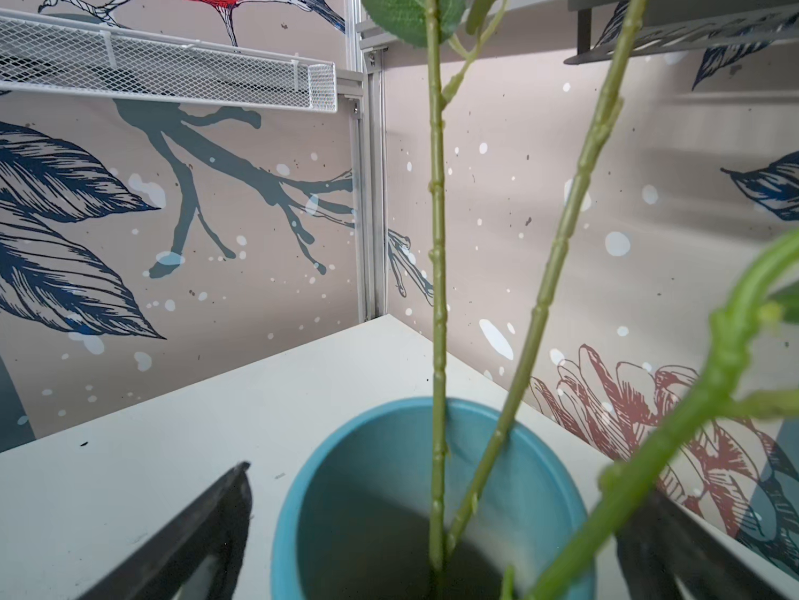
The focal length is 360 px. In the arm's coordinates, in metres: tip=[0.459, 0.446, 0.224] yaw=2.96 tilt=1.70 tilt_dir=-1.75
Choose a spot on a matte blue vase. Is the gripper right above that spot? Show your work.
Matte blue vase: pixel (357, 486)
Spot straight below the gripper: below the picture
Offset right in the picture ≈ -0.021 m
Offset up in the picture ≈ 0.009 m
Picture right, in the arm's axes = (cos(yaw), sin(yaw)) = (cos(2.96), sin(2.96)) = (-0.984, 0.181)
Picture up, in the arm's axes = (-sin(yaw), cos(yaw)) = (-0.181, -0.984)
Move = offset right * picture right + offset up * picture up = -0.021 * (-0.984, 0.181) + 0.009 * (-0.181, -0.984) = (0.019, -0.013) m
Target = tip + move = (0.459, 0.446) + (0.019, -0.013) = (0.478, 0.433) m
Length of the move = sqrt(0.019^2 + (-0.013)^2) = 0.023 m
Lined up (within 0.02 m)? 0.023 >= 0.02, so no
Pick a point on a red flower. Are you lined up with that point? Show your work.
Red flower: pixel (731, 475)
Spot straight below the gripper: below the picture
Offset right in the picture ≈ 0.273 m
Offset up in the picture ≈ 0.166 m
Picture right, in the arm's axes = (cos(yaw), sin(yaw)) = (cos(2.96), sin(2.96)) = (-0.984, 0.181)
Picture up, in the arm's axes = (-sin(yaw), cos(yaw)) = (-0.181, -0.984)
Move = offset right * picture right + offset up * picture up = 0.273 * (-0.984, 0.181) + 0.166 * (-0.181, -0.984) = (-0.299, -0.114) m
Target = tip + move = (0.459, 0.446) + (-0.299, -0.114) = (0.160, 0.332) m
Length of the move = sqrt((-0.299)^2 + (-0.114)^2) = 0.320 m
Lined up (within 0.02 m)? 0.320 >= 0.02, so no
